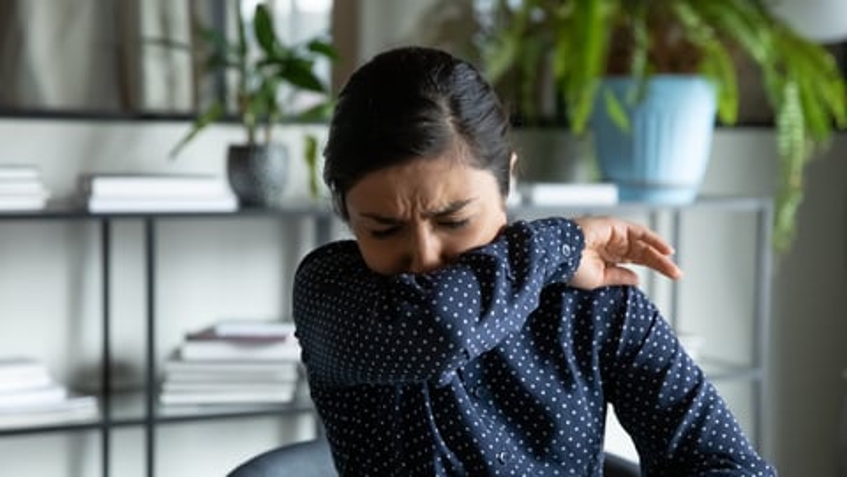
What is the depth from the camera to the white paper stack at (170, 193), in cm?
246.1
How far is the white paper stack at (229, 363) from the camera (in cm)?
258.0
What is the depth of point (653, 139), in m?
2.879
